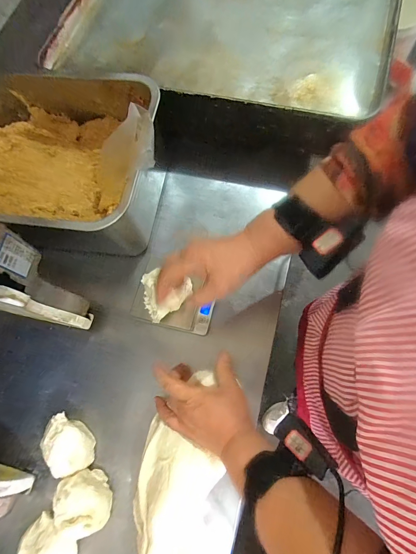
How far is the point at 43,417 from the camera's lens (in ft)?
1.646

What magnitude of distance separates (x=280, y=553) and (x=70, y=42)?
83.1 centimetres

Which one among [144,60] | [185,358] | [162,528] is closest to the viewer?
[162,528]

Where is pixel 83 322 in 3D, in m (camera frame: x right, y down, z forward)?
(-0.181, 0.067, 0.491)

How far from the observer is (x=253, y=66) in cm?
56.0

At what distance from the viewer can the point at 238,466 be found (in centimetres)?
34.8

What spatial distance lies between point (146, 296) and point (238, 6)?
1.944 ft

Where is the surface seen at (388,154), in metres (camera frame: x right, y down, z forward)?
(0.177, -0.120, 0.300)

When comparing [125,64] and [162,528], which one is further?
[125,64]

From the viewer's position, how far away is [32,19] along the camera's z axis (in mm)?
904

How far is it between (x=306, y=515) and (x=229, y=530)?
187mm

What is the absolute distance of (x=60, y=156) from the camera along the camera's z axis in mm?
560

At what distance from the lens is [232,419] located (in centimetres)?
37.9

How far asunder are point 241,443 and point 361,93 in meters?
0.549

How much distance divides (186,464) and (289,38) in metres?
0.703

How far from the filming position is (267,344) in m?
0.912

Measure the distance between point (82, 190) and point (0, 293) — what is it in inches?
9.72

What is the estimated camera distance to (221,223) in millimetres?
558

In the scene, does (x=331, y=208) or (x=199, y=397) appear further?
(x=199, y=397)

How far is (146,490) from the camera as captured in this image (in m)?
0.404

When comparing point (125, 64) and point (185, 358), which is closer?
point (125, 64)

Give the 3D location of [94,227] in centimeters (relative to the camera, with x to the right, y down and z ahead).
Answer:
(-14.1, -6.3, 41.8)

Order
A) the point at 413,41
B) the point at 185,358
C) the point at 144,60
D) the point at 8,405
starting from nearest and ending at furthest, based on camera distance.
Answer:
the point at 8,405, the point at 144,60, the point at 185,358, the point at 413,41
